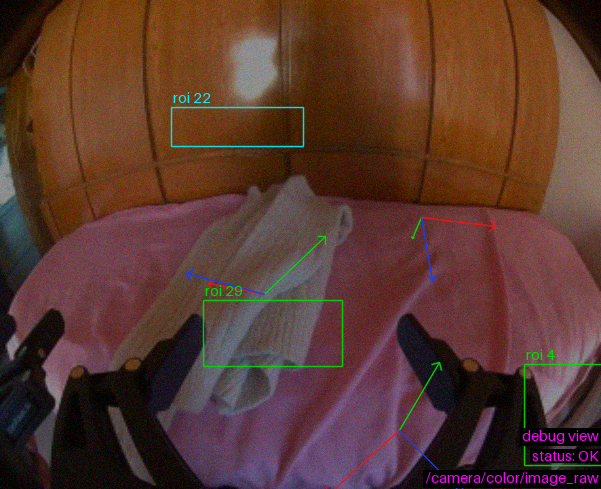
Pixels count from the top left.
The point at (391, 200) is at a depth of 0.64 meters.
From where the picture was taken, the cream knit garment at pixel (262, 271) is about 0.30 meters away.
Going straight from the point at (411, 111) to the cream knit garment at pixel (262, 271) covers 0.56 meters.
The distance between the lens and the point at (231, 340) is 0.22 meters.
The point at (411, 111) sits 0.49 meters from the camera.
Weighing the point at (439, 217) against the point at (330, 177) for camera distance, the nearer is the point at (439, 217).
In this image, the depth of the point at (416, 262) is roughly 0.38 meters.
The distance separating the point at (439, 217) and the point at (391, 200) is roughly 0.18 meters.
